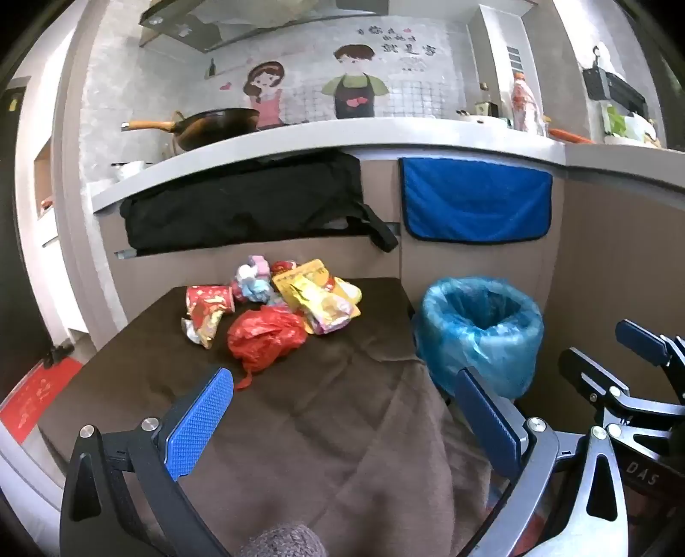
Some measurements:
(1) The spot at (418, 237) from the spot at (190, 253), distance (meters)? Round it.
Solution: 0.55 m
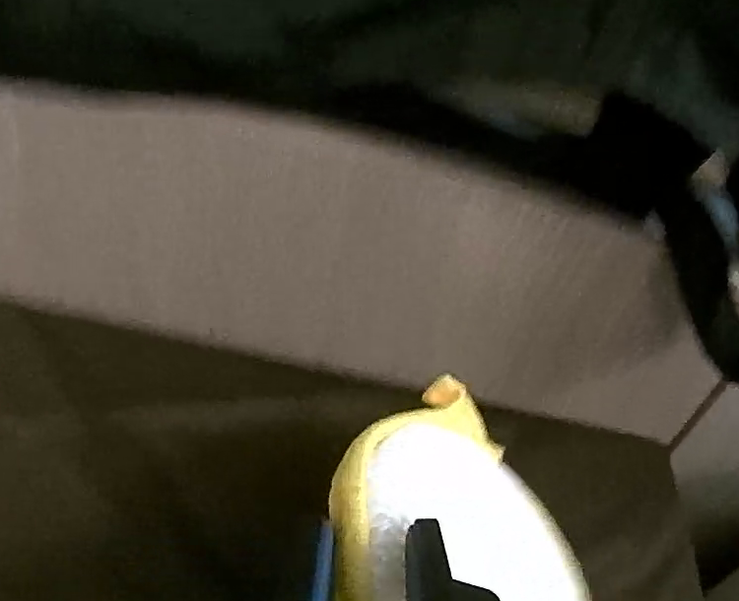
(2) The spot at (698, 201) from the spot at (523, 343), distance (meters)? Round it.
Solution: 0.09 m
